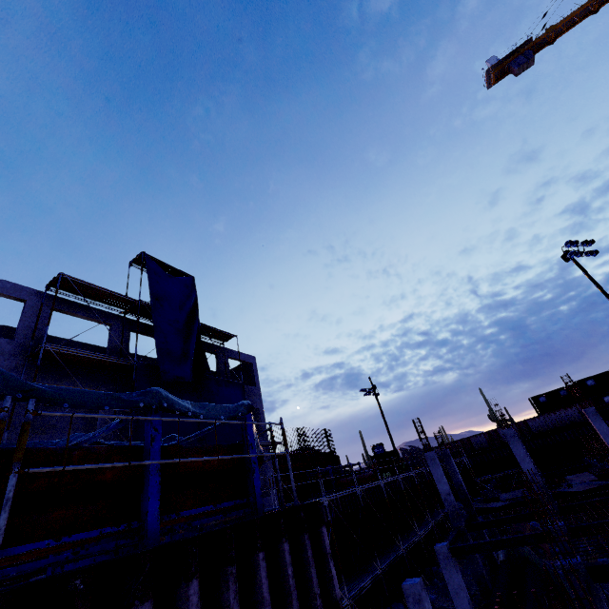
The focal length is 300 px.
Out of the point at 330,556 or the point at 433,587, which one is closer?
the point at 330,556

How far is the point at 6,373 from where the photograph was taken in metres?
3.06

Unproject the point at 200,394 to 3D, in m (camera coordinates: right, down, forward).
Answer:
(-6.28, 5.42, 18.36)

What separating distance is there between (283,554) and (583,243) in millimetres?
29571

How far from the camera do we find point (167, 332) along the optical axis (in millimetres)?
18219

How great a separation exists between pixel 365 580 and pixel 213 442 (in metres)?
10.5

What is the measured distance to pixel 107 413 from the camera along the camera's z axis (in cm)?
1528

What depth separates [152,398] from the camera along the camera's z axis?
4207 millimetres

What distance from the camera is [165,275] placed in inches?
803

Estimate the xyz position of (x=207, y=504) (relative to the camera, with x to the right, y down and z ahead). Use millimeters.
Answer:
(-1437, 2981, 4531)

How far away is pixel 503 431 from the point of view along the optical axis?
18594 mm

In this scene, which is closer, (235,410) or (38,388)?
(38,388)

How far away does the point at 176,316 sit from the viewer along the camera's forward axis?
19406 mm

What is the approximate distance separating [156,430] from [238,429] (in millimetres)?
16824

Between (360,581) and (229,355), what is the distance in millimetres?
16392

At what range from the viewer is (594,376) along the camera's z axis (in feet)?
140

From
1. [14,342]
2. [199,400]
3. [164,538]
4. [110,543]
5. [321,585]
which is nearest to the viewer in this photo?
[110,543]

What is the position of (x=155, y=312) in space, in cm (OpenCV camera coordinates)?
(-887, 48, 1814)

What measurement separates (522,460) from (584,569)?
1029 centimetres

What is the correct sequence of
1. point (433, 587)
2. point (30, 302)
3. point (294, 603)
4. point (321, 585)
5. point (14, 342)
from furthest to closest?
point (433, 587) → point (30, 302) → point (14, 342) → point (321, 585) → point (294, 603)

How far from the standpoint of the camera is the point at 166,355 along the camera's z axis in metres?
17.2

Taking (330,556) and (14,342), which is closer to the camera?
(330,556)

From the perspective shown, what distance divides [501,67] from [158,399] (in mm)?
64395
